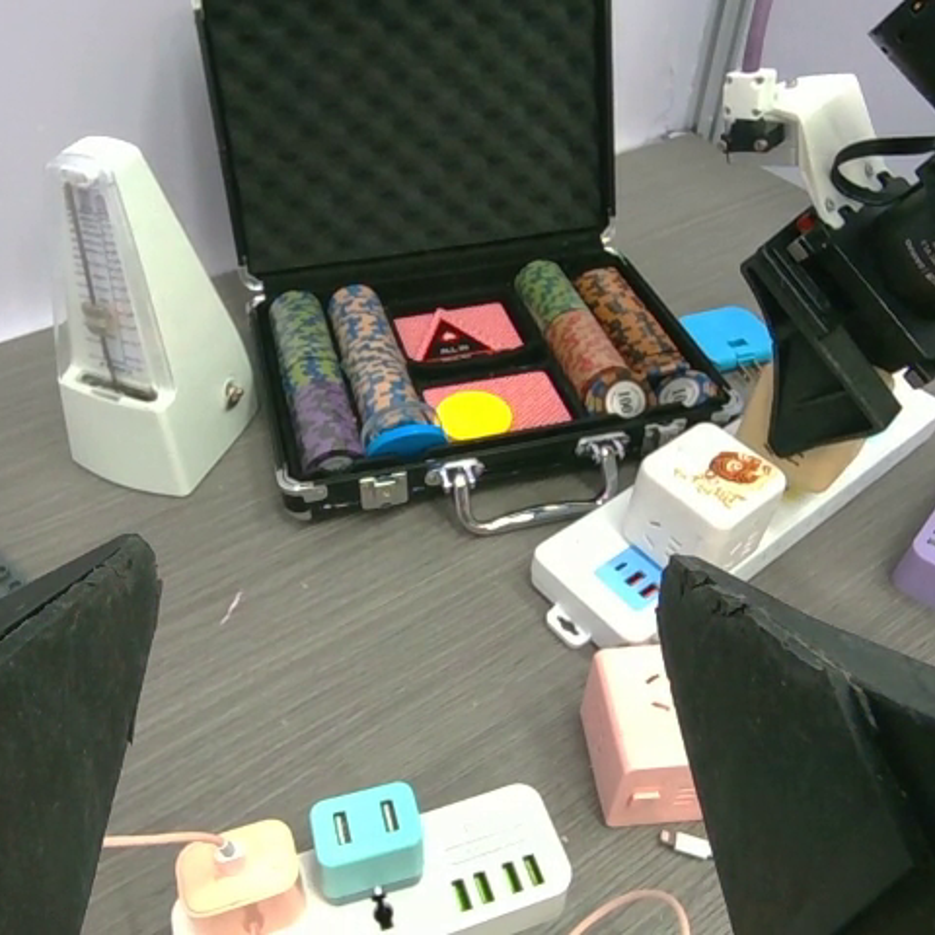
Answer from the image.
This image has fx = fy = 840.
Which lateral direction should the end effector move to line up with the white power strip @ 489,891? right
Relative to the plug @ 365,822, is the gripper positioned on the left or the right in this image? right
